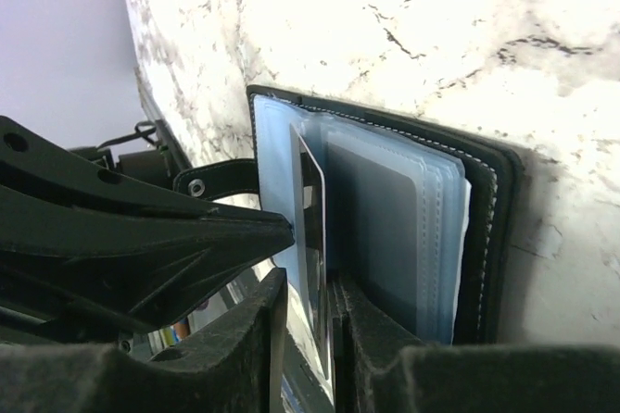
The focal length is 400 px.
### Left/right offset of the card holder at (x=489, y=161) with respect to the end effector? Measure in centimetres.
Right 4.0 cm

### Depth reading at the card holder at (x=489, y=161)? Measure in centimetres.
Around 8.2 cm

